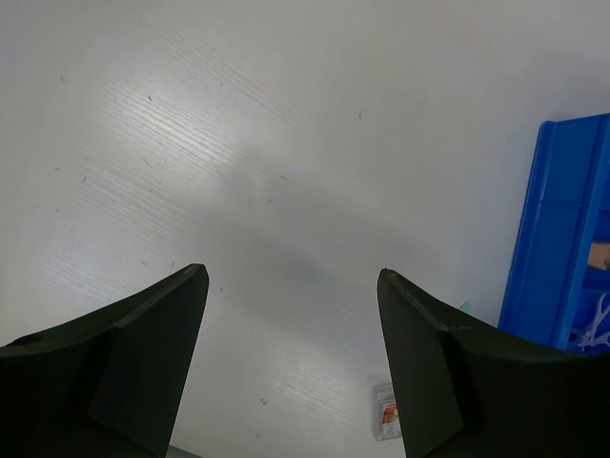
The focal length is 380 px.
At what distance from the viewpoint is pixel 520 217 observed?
41.3 centimetres

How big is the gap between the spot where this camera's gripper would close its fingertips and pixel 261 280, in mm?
226

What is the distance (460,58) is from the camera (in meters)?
0.371

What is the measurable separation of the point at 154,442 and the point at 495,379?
0.297 feet

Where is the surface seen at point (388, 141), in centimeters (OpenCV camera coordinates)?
(8.3, -9.0, 37.1)

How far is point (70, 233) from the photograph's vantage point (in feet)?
1.089

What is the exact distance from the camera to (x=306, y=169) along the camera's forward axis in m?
0.361

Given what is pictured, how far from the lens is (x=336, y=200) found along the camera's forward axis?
1.219 feet

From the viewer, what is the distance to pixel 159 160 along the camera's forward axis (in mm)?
336

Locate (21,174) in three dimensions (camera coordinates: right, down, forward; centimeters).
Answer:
(-24.3, -5.0, 31.8)

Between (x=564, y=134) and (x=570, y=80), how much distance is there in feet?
0.229

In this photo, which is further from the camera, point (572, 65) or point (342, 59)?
point (572, 65)

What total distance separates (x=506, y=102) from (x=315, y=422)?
0.397 metres

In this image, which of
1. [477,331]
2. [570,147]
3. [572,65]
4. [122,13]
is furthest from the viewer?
[572,65]

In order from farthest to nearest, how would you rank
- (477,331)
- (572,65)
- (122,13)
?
(572,65) > (122,13) > (477,331)

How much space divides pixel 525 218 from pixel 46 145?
1.565 feet

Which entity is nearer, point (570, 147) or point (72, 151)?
point (72, 151)

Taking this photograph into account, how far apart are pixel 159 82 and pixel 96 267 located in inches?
6.93

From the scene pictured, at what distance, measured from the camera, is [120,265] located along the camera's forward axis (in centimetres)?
34.4

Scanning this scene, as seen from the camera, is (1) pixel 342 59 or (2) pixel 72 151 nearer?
(2) pixel 72 151

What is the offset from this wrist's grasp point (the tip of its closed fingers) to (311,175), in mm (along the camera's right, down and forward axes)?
(12, -72, 213)

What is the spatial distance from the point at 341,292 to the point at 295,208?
10.0cm

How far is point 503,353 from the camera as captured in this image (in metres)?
0.067

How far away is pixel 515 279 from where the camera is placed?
41.7cm

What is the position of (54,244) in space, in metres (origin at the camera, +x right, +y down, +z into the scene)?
(-0.224, 0.011, 0.331)

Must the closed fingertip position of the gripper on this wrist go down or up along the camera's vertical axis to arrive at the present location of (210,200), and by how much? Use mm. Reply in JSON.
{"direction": "up", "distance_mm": 46}

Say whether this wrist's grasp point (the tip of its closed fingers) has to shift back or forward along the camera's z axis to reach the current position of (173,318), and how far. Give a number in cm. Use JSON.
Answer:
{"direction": "back", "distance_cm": 3.5}
